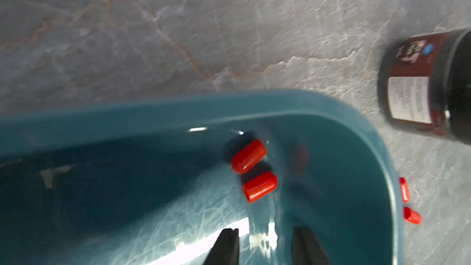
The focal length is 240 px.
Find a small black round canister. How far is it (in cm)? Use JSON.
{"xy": [451, 76], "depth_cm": 13.6}
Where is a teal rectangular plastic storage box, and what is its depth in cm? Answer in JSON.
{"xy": [72, 208], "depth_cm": 9.4}
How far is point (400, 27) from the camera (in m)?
0.18
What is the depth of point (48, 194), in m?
0.09
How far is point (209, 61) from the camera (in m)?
0.12
